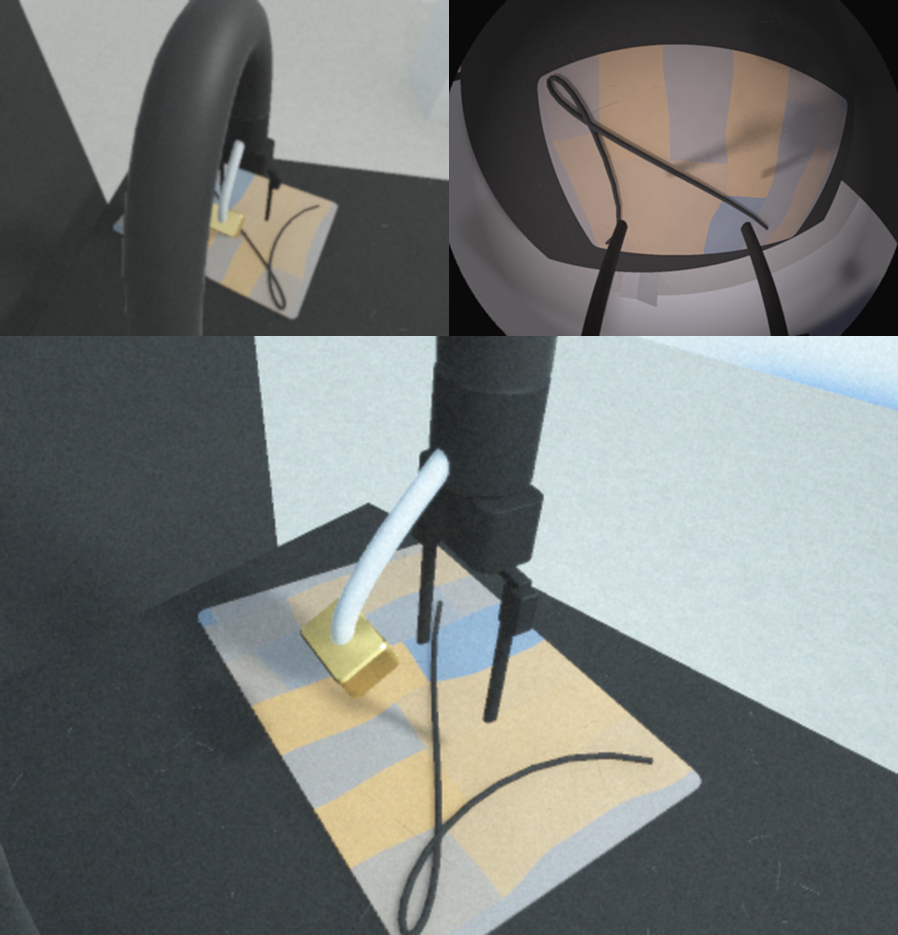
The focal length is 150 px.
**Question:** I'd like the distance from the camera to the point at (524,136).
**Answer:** The point at (524,136) appears at a camera distance of 12cm.

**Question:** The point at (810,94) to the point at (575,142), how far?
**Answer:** The point at (575,142) lies at a distance from the point at (810,94) of about 24cm.

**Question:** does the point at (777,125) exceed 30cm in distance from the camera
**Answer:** No

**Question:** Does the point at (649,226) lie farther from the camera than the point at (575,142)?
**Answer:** Yes

